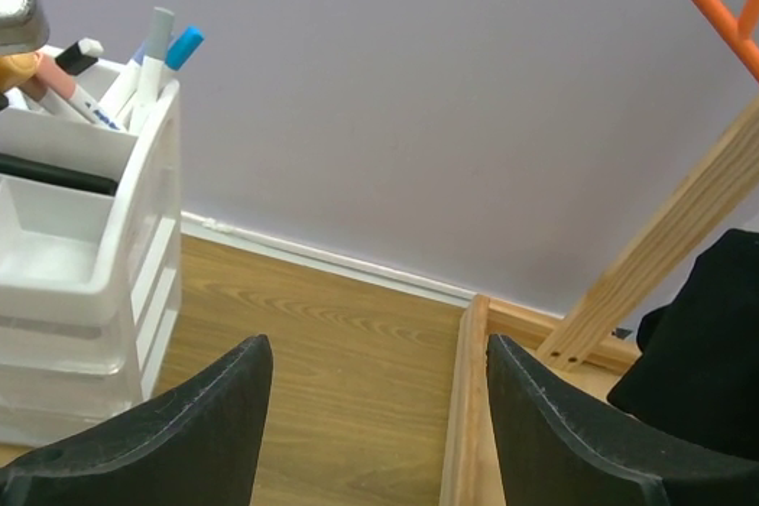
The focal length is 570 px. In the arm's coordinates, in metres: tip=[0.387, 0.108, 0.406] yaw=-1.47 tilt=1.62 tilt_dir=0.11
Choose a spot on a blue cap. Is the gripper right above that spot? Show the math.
Blue cap: pixel (188, 41)
Where the gripper would land: below the image
Error right in the image ~ -0.115 m
Error up in the image ~ 0.284 m
Image right, in the arm's axes = (cos(yaw), sin(yaw)) = (cos(-1.47), sin(-1.47)) = (0.101, -0.995)
Image up, in the arm's axes = (-sin(yaw), cos(yaw)) = (0.995, 0.101)
Move = error right * image right + error up * image up = -0.115 * (0.101, -0.995) + 0.284 * (0.995, 0.101) = (0.271, 0.143) m
Goal = tip + move = (0.387, 0.108) + (0.271, 0.143) = (0.658, 0.251) m
Distance to move = sqrt(0.271**2 + 0.143**2) = 0.306 m
Lined up (within 0.02 m)? 0.306 >= 0.02, so no
